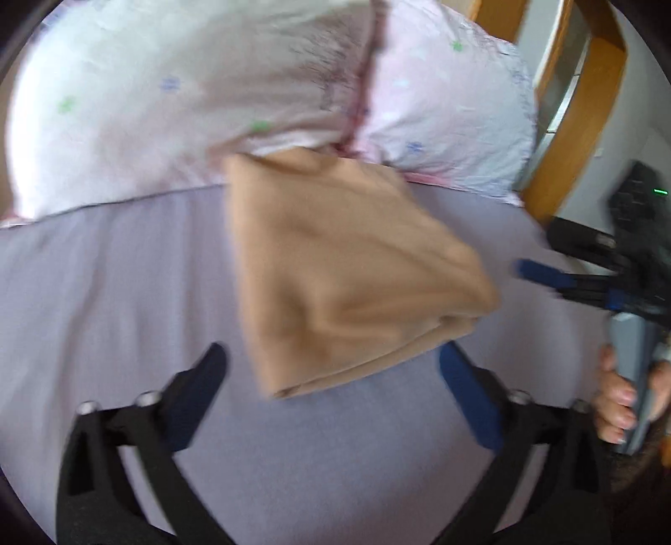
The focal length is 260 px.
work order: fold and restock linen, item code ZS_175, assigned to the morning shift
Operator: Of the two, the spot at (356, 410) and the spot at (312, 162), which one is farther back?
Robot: the spot at (312, 162)
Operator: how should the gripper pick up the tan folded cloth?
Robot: pinch it gently but firmly through its layers and lift slowly so it doesn't unfold.
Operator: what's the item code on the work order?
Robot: the item code is ZS_175.
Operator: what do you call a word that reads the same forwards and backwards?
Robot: it's called a palindrome, like 'level'.
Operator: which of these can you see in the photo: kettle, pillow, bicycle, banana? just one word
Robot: pillow
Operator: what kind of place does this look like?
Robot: it looks like a bedroom, with the camera pointed at a bed.
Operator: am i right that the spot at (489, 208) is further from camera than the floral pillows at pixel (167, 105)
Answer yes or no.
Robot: yes
